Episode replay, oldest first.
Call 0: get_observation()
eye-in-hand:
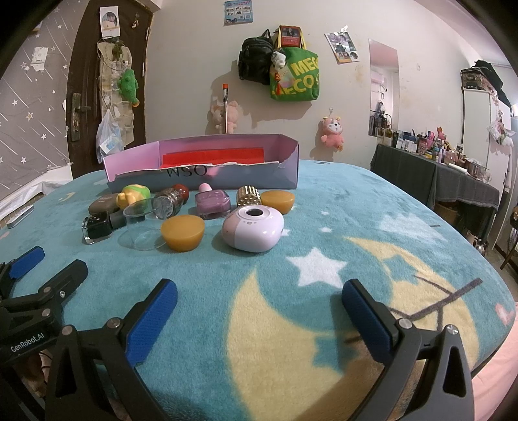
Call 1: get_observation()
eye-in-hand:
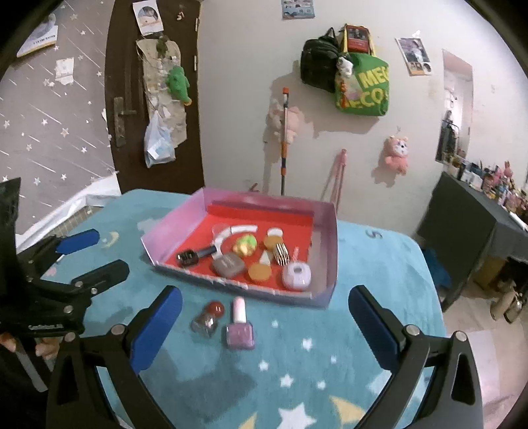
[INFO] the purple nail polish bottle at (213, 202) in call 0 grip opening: 1.4 in
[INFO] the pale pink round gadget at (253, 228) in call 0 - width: 1.8 in
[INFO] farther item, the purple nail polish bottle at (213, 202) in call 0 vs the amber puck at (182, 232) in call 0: The purple nail polish bottle
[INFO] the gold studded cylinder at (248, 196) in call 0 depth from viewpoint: 7.8 in
